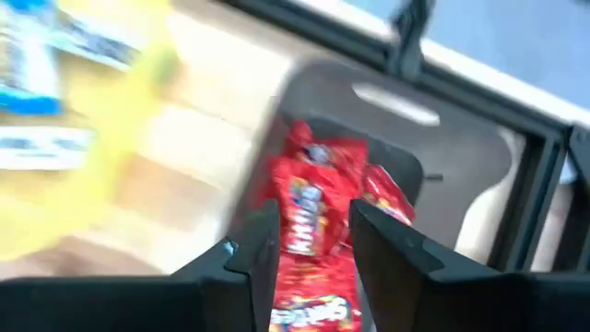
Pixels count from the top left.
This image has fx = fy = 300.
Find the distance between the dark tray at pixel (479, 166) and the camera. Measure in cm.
about 25.1 centimeters
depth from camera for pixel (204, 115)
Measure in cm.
about 24.2 centimeters
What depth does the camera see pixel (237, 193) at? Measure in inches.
about 9.4 inches
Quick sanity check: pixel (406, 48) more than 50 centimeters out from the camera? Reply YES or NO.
NO
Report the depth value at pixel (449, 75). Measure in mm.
about 241 millimeters
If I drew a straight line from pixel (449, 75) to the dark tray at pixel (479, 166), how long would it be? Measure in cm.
about 8.1 centimeters
